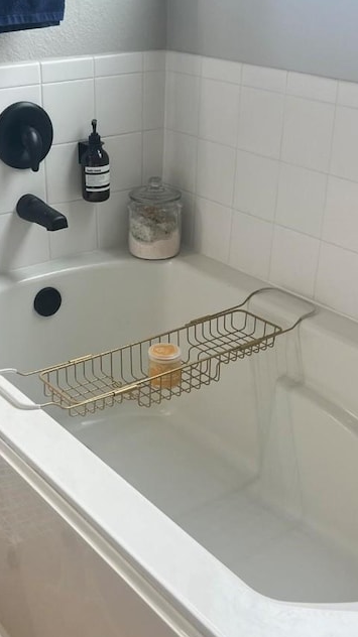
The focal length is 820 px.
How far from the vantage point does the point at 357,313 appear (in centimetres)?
182

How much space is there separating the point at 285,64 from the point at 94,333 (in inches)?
32.9

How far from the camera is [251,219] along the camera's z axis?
2.02 metres

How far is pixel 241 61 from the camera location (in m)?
1.95

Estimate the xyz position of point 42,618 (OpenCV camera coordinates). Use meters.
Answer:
(-0.24, 0.53, 1.43)

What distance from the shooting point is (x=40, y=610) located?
1428 millimetres

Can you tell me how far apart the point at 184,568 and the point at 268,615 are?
0.43ft

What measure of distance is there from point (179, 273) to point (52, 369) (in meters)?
0.73

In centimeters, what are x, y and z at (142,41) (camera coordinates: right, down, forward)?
(-10, -72, 214)

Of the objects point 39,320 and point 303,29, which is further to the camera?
point 39,320

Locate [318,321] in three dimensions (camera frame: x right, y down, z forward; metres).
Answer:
(0.31, 0.01, 1.83)

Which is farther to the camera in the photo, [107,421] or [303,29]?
[107,421]

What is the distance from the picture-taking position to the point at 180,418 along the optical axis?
6.98 feet

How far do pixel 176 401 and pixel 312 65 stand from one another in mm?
882

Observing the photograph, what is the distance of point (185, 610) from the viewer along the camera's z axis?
1059mm

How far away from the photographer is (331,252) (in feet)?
6.03

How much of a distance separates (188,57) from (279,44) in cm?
35

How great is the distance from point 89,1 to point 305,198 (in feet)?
2.39

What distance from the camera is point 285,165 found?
6.18 ft

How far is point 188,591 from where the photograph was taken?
1.08 m
